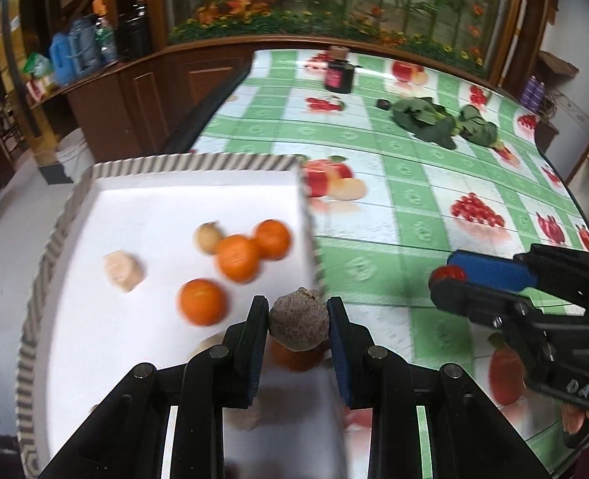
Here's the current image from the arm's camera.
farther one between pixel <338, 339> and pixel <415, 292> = pixel <415, 292>
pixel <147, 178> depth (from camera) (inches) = 9
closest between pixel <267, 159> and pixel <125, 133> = pixel <267, 159>
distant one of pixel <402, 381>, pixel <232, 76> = pixel <232, 76>
